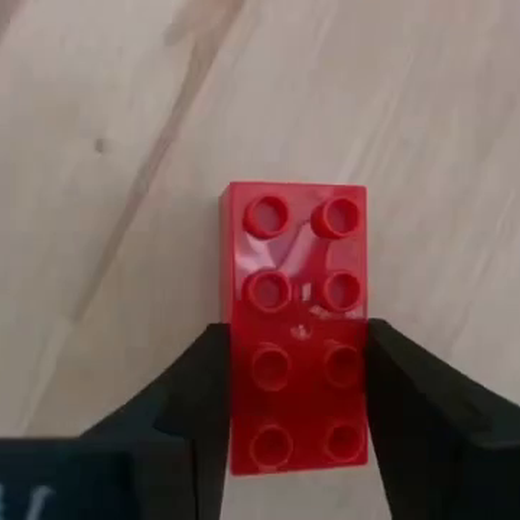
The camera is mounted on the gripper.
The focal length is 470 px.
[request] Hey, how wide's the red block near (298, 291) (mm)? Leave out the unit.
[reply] 30
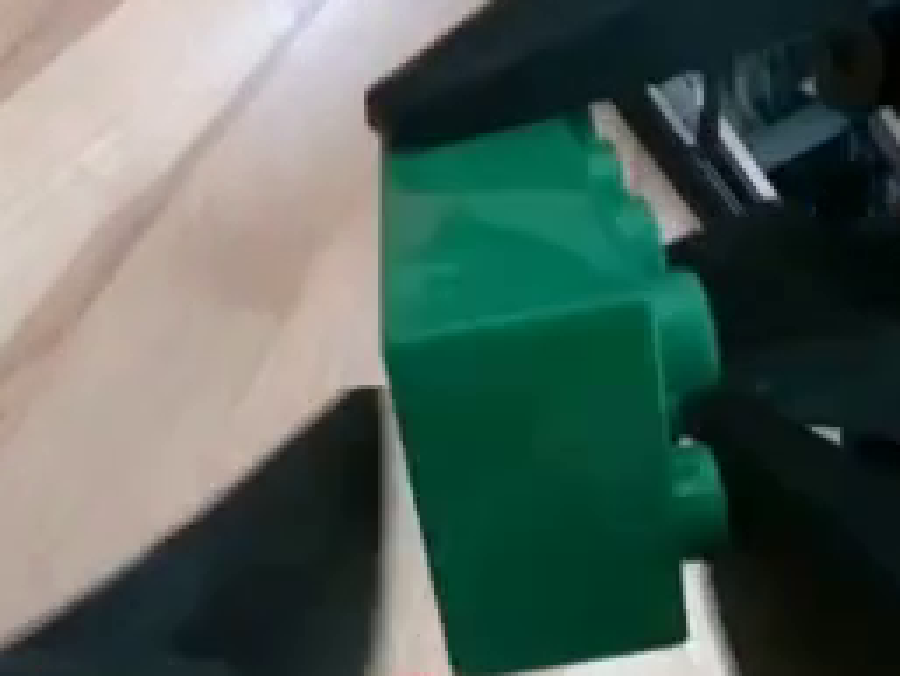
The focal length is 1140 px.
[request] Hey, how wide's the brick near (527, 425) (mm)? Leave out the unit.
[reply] 27
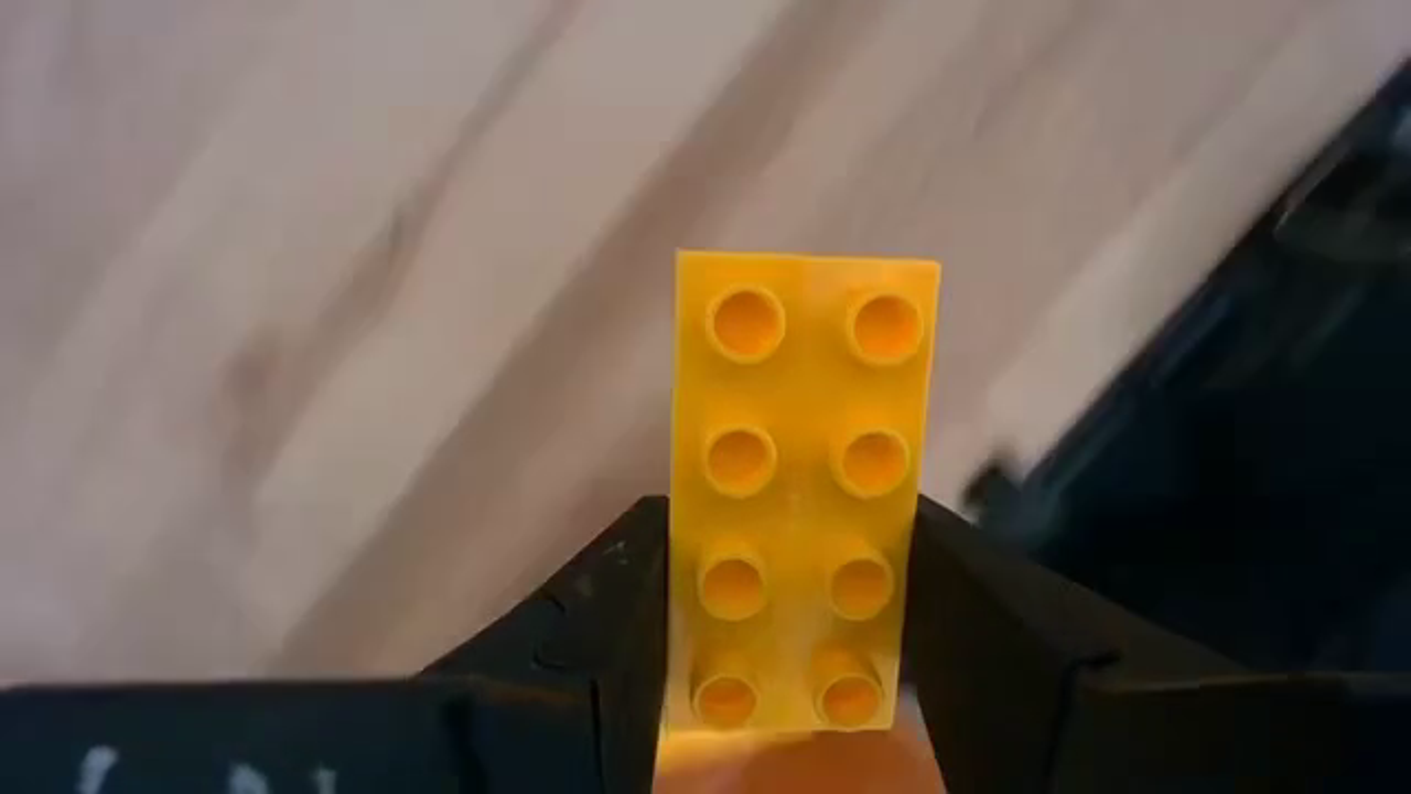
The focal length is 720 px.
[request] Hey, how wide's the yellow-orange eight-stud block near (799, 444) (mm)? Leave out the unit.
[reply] 31
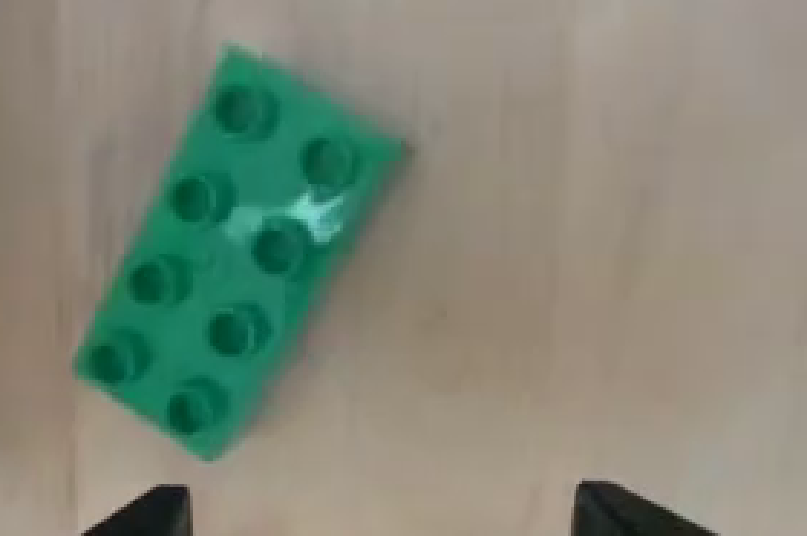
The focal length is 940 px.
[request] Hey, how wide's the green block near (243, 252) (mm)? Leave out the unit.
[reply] 30
